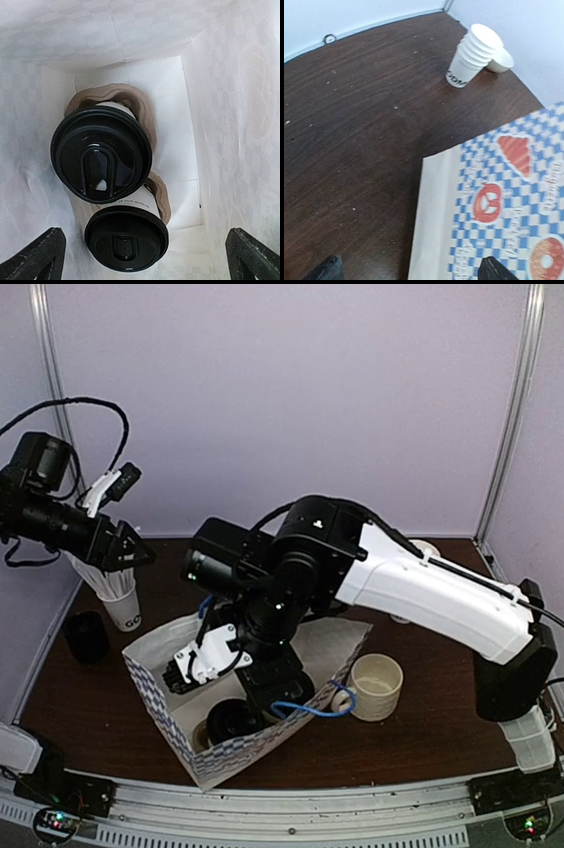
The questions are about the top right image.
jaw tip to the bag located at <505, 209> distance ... 16 cm
